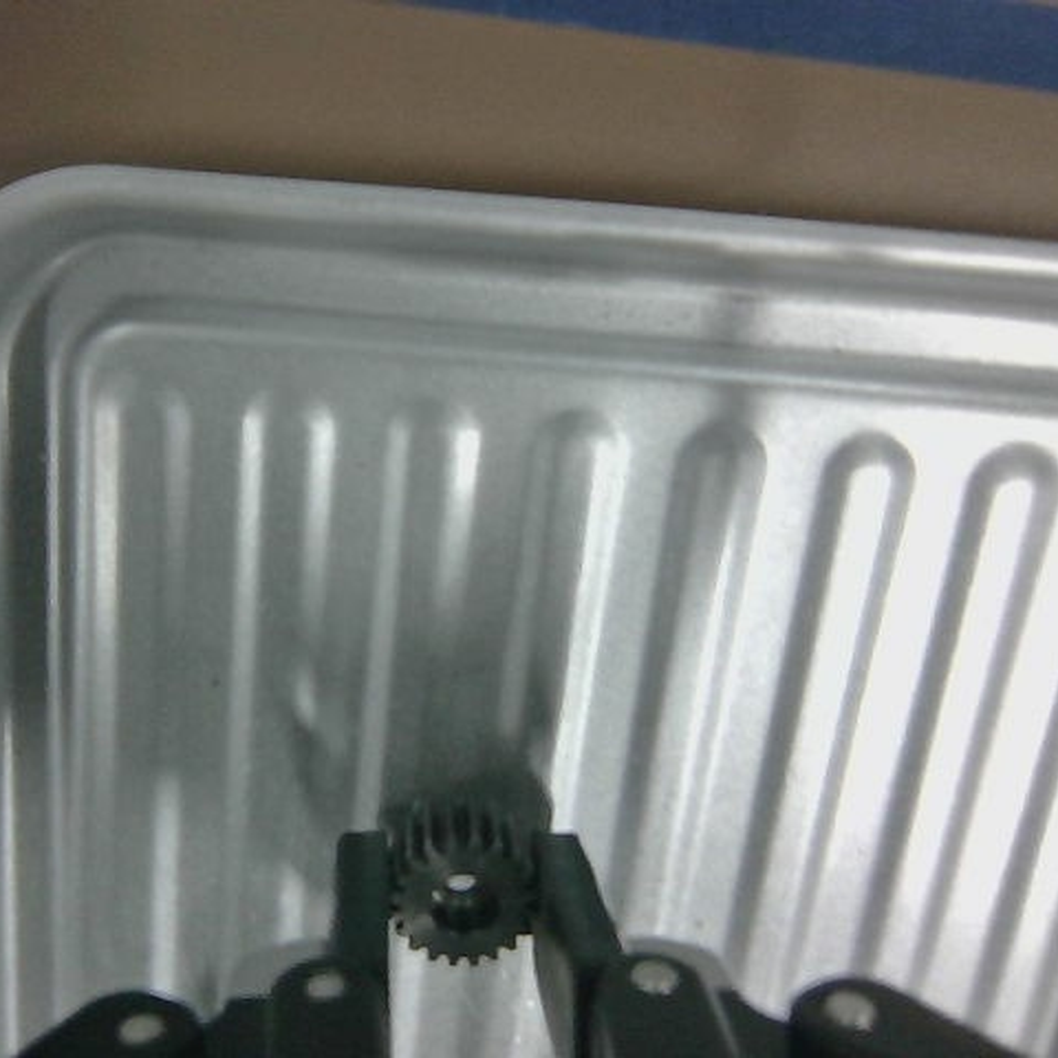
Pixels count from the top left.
* **the gear depth from viewpoint:** 142 mm
* **the gear span across:** 19 mm
